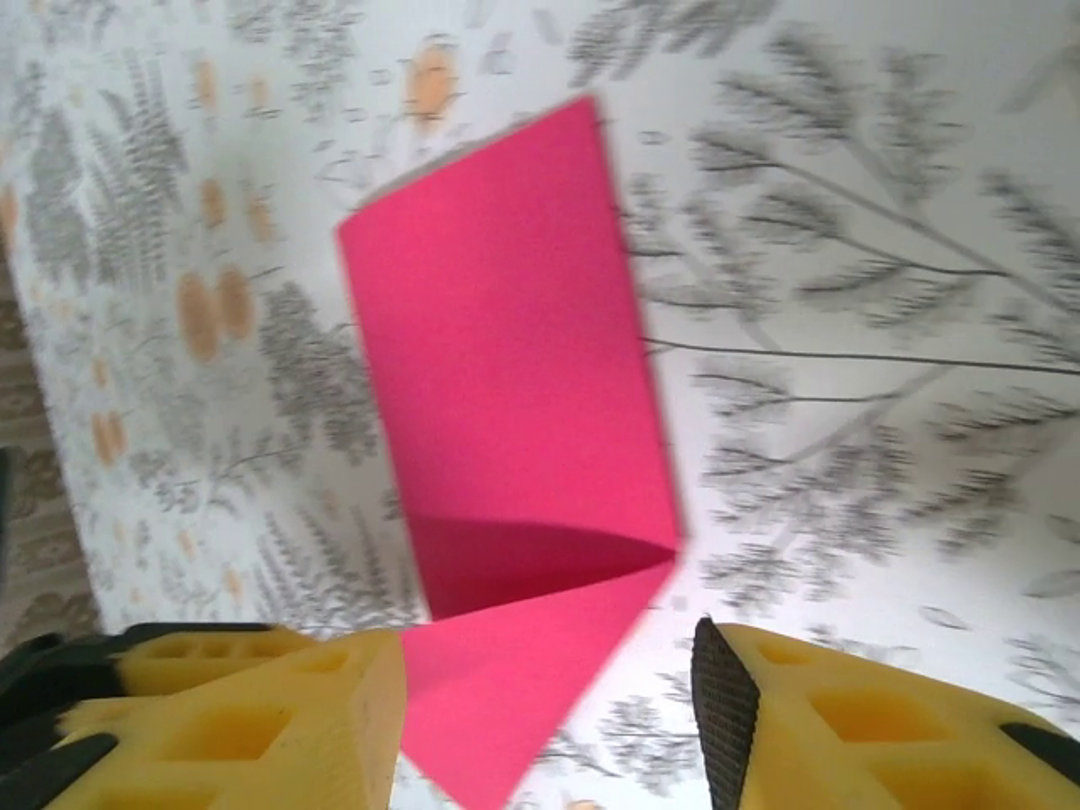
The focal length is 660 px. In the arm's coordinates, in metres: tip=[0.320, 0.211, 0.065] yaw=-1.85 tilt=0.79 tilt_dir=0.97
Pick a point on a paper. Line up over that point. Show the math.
Paper: at (490, 274)
Going straight down, the gripper lands at: (732, 540)
Error right in the image ~ -0.065 m
Error up in the image ~ 0.052 m
Image right, in the arm's axes = (cos(yaw), sin(yaw)) = (cos(-1.85), sin(-1.85)) = (-0.276, -0.961)
Image up, in the arm's axes = (-sin(yaw), cos(yaw)) = (0.961, -0.276)
Move = error right * image right + error up * image up = -0.065 * (-0.276, -0.961) + 0.052 * (0.961, -0.276) = (0.068, 0.048) m
Goal = tip + move = (0.320, 0.211) + (0.068, 0.048) = (0.388, 0.259) m
Distance to move = sqrt(0.068**2 + 0.048**2) = 0.083 m
Lined up already (within 0.02 m)? 0.083 >= 0.02, so no
